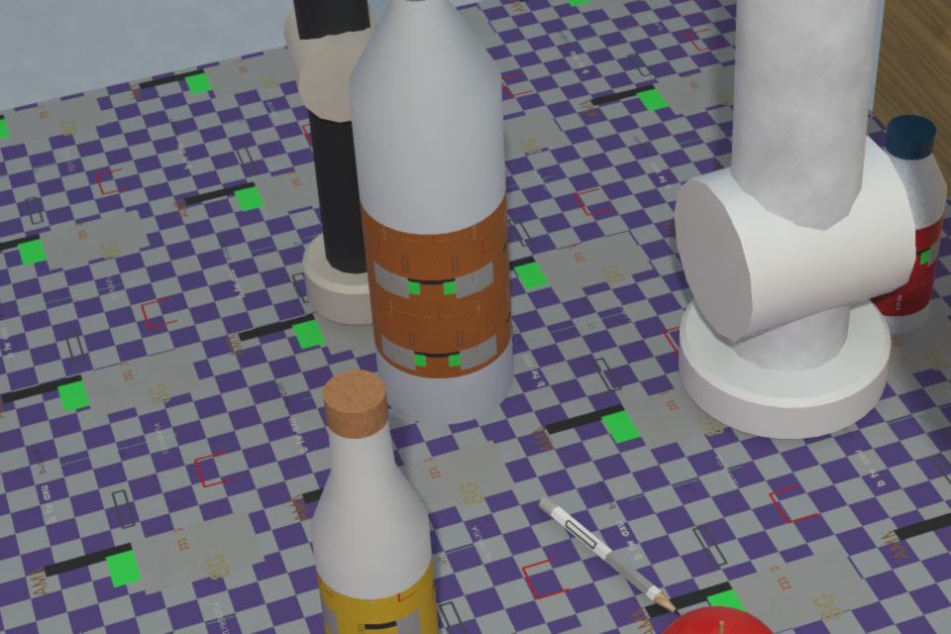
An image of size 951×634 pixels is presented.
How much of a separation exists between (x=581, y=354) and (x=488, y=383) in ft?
0.272

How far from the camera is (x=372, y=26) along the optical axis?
1200mm

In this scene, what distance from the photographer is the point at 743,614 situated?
3.372 ft

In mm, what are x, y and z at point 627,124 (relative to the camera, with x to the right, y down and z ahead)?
(115, -145, 1470)

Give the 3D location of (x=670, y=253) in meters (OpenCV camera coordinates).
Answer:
(0.135, -0.044, 1.354)

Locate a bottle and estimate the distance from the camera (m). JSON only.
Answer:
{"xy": [369, 522], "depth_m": 0.955}

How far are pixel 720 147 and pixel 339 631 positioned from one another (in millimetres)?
580

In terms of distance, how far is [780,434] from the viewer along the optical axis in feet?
3.955

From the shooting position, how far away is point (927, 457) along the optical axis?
1.196 m

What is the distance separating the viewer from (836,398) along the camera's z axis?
119.2cm

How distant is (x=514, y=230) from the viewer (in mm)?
1380

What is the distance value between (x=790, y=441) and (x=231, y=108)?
0.541 m

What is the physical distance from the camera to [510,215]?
139.3 centimetres

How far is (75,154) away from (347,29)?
377 millimetres

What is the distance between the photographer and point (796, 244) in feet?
3.715

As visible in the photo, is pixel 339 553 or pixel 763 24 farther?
pixel 763 24

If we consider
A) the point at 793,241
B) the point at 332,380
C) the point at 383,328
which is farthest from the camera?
the point at 383,328

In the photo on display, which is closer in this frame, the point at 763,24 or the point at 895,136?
the point at 763,24
